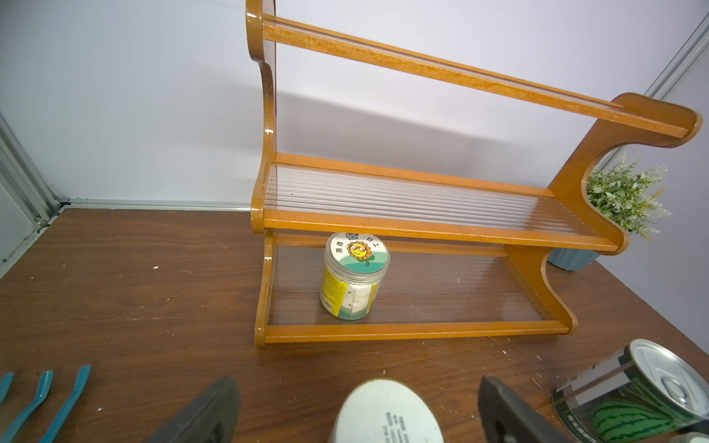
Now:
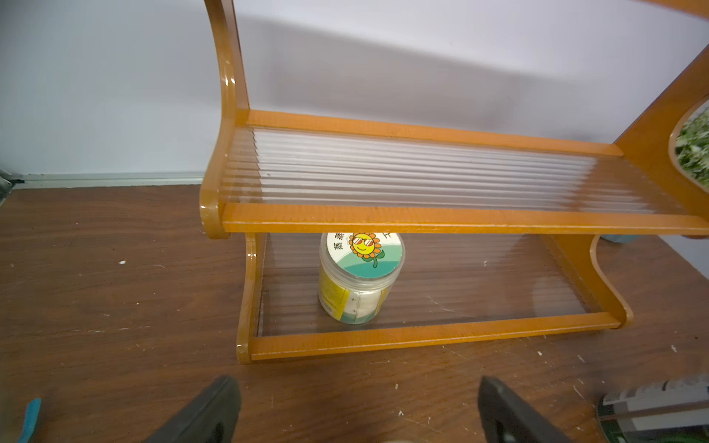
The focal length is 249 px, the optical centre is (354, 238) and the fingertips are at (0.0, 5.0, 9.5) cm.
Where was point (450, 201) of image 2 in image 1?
[421, 217]
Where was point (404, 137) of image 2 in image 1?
[388, 176]
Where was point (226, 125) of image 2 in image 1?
[265, 159]
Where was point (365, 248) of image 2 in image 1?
[360, 253]
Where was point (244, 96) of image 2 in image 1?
[274, 143]
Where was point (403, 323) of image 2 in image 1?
[389, 321]
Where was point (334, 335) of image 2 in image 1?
[333, 326]
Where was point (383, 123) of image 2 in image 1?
[373, 166]
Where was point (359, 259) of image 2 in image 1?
[355, 259]
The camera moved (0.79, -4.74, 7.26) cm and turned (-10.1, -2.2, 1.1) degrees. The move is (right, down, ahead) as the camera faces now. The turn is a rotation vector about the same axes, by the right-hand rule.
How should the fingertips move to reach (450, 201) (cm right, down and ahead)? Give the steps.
Same point in image 1: (421, 217)
Lens distortion: small
With the camera's turn undone = (421, 217) rotated by (10.1, 2.2, -1.1) degrees = (433, 170)
Shift in y = 170 - 201 = -31 px
Pixels from centre = 170 - 238 = -68 px
Depth = (focal length * move down - pixels from centre * move ahead) / shift = (249 * (-4.74) - (-68) * 7.26) / (-31) = (-1180.26 - (-493.68)) / (-31) = -686.58 / (-31) = 22.1 cm
Right of the camera ~ 8.5 cm
Down from the camera ~ -3.1 cm
From the fingertips = (right, down, depth) - fingertips = (8.5, -3.1, 22.1) - (0.0, 5.0, 9.5) = (8.5, -8.1, 12.6) cm
Would the fingertips close on that exact spot? no
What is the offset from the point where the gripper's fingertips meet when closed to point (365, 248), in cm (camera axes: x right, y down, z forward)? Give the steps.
Same point in image 1: (360, 253)
Lens distortion: small
With the camera's turn undone = (360, 253) rotated by (10.1, 2.2, -1.1) degrees = (370, 209)
Shift in y = 209 - 248 = -39 px
Pixels from centre = 209 - 238 = -29 px
Depth = (focal length * move down - pixels from centre * move ahead) / shift = (249 * (-4.74) - (-29) * 7.26) / (-39) = (-1180.26 - (-210.54)) / (-39) = -969.72 / (-39) = 24.9 cm
Right of the camera = (x - centre x) * depth / focal length = (365 - 354) * 24.9 / 249 = 1.1 cm
Down from the camera = (y - centre y) * depth / focal length = (248 - 238) * 24.9 / 249 = 1.0 cm
From the fingertips = (right, down, depth) - fingertips = (1.1, 1.0, 24.9) - (0.0, 5.0, 9.5) = (1.1, -4.0, 15.4) cm
Would the fingertips close on that exact spot? no
